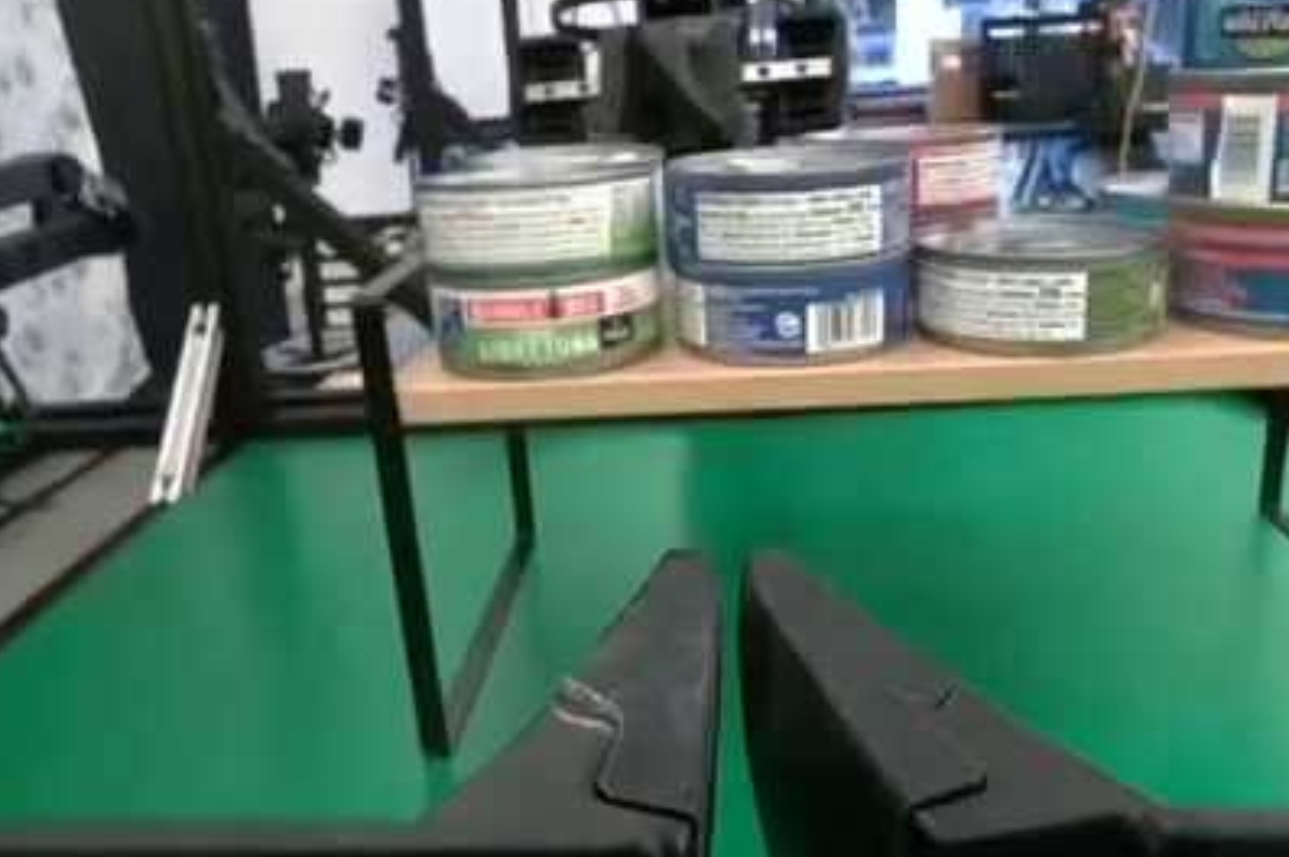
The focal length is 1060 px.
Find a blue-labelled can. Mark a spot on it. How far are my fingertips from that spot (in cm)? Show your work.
Where the fingertips would meet: at (744, 602), depth: about 10.9 cm
Blue-labelled can: at (790, 316), depth: about 34.6 cm
Forward = object depth - fingertip depth = 34.6 - 10.9 = 23.7 cm
Right of the fingertips: about 3.8 cm
Down from the fingertips: about -5.3 cm
Total distance = sqrt(forward^2 + right^2 + down^2) = sqrt(23.7^2 + 3.8^2 + (-5.3)^2) = 24.6 cm
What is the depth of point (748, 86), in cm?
57.1
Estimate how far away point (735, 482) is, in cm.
67.1
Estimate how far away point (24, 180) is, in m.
0.890
